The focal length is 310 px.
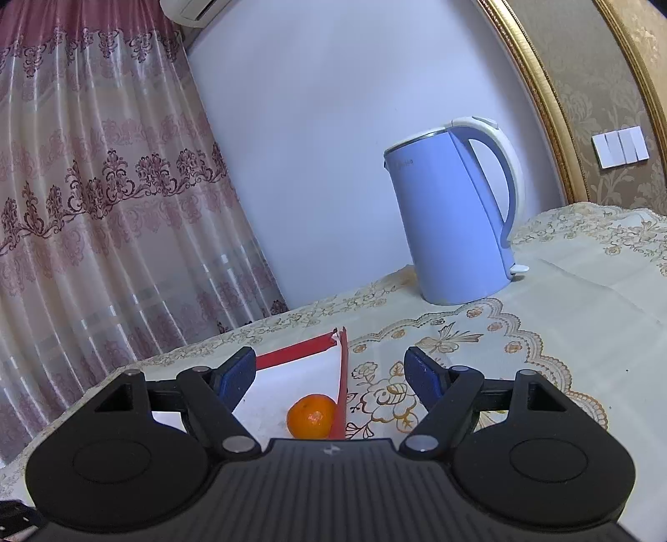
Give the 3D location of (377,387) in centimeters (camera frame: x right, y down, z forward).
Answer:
(4.6, 10.8, 29.1)

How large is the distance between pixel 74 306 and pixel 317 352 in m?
0.963

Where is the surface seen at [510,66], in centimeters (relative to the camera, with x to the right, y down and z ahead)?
(51.5, -60.7, 63.2)

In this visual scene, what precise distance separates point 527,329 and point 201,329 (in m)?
1.129

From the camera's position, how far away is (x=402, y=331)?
1.272 ft

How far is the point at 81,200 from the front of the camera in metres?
0.810

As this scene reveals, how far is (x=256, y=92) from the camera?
1112mm

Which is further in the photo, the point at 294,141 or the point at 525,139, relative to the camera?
the point at 294,141

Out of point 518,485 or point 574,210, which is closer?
point 518,485

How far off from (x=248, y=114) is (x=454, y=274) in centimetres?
116.3

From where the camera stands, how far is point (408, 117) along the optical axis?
2.882 feet

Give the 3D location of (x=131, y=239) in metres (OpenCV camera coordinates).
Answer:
(-0.721, -0.140, 0.961)

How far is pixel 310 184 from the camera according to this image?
1.161 m

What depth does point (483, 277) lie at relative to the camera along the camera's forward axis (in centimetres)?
37.6

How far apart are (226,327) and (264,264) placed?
352 millimetres

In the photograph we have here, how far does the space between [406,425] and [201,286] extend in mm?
1140

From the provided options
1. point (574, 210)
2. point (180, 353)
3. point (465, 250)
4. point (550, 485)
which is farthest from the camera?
point (180, 353)

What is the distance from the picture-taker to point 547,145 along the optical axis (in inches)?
24.39

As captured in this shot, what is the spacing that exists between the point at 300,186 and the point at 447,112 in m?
0.625

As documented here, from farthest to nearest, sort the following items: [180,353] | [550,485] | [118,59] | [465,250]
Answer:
1. [118,59]
2. [180,353]
3. [465,250]
4. [550,485]

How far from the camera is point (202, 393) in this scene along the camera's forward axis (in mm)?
76

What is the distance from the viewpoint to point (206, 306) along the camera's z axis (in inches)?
46.69

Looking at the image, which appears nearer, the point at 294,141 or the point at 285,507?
the point at 285,507
